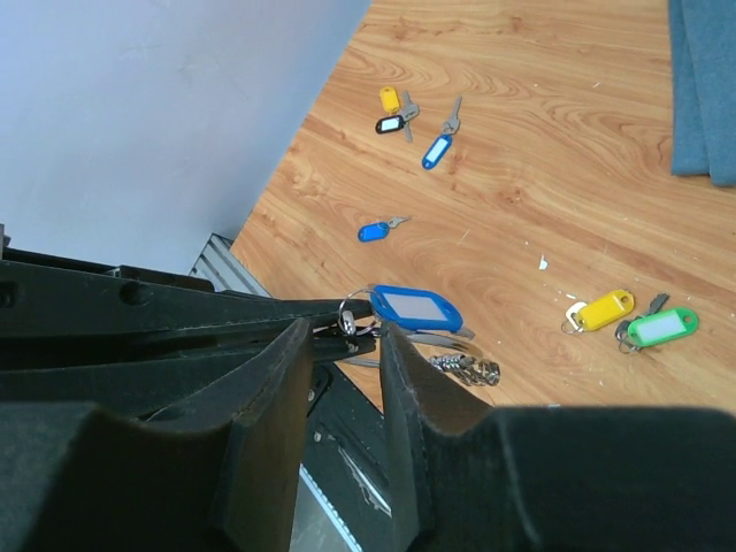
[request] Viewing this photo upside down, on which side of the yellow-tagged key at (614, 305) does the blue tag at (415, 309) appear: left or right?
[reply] right
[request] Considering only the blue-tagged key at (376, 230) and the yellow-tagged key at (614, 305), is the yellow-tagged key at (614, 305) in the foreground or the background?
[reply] the foreground
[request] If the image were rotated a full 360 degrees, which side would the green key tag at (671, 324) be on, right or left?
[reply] right
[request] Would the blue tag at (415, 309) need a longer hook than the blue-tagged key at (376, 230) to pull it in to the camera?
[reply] no
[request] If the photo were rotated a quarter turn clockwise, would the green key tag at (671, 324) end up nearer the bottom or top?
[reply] bottom
